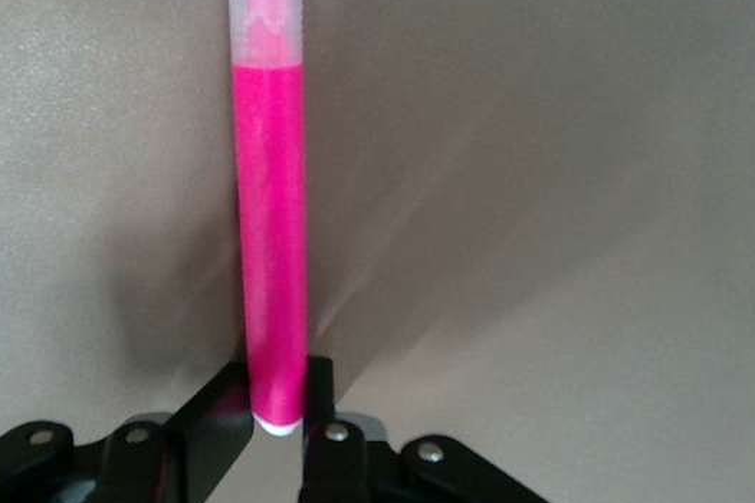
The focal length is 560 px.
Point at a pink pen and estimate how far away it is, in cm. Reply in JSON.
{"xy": [272, 203], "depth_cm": 12.8}
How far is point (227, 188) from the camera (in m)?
0.136
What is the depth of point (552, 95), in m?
0.139
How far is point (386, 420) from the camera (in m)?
0.165
